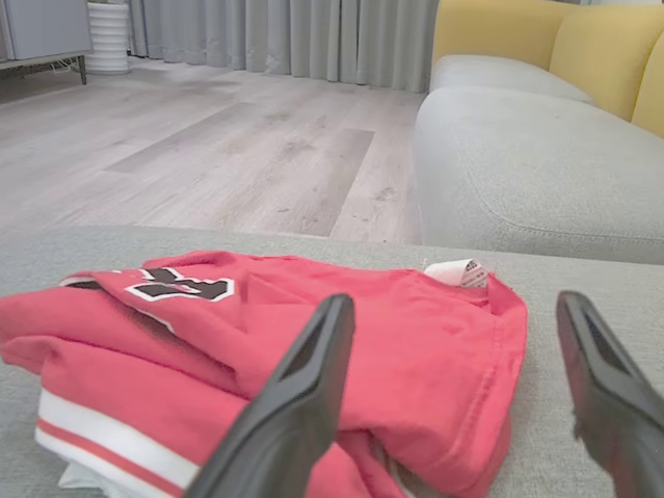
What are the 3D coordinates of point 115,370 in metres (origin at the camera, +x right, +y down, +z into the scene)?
(-0.078, 0.045, 0.207)

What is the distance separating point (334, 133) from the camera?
89.07 inches

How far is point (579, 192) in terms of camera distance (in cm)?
62.9

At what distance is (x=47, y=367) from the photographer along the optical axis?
216mm

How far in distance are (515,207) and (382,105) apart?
242.0 cm

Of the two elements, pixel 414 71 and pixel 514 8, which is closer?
pixel 514 8

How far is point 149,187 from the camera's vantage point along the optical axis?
1575 millimetres

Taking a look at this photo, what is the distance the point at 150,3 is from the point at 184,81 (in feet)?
2.801

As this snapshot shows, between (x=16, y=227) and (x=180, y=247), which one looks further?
(x=16, y=227)

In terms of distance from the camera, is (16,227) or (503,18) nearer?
(16,227)

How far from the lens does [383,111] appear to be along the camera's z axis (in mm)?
2762

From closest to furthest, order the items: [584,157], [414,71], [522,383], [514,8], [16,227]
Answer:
1. [522,383]
2. [584,157]
3. [16,227]
4. [514,8]
5. [414,71]

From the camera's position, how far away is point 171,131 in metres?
2.125

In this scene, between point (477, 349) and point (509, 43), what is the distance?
8.850 ft

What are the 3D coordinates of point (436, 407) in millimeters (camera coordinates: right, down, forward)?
(42, 65, 202)

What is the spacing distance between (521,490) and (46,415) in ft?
0.592

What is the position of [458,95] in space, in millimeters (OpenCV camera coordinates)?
(328, -402, 1301)

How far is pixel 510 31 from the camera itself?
2.523m

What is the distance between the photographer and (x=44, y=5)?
242.0cm

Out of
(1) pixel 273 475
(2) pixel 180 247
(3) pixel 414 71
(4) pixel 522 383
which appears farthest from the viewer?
(3) pixel 414 71

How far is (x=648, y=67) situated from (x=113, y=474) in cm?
169.1

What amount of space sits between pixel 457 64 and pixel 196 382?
2.157 m

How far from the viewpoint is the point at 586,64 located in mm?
1901
